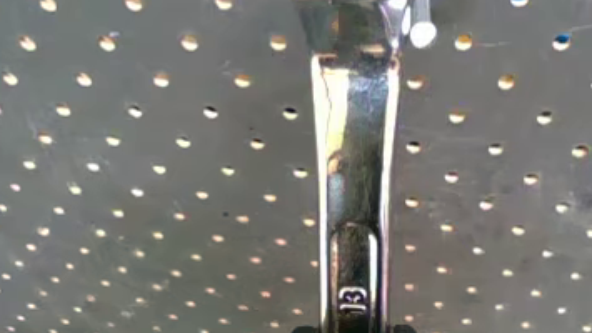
### How far are the surface at (70, 142) and the surface at (224, 50) from each other?
a. 8 centimetres
b. 4 centimetres
a.

### Which of the surface at (524, 172) and the surface at (94, 247) is at the greater distance from the camera?
a. the surface at (524, 172)
b. the surface at (94, 247)
b.

### Say which is nearer to the lens: the surface at (117, 327) or the surface at (70, 142).
a. the surface at (117, 327)
b. the surface at (70, 142)
b.

### Work out whether the surface at (179, 182) or the surface at (497, 20) is the more distant one.
a. the surface at (179, 182)
b. the surface at (497, 20)
a.

### What's the depth to the surface at (224, 50)?
a. 44 centimetres
b. 16 centimetres
c. 27 centimetres
d. 73 centimetres
b.

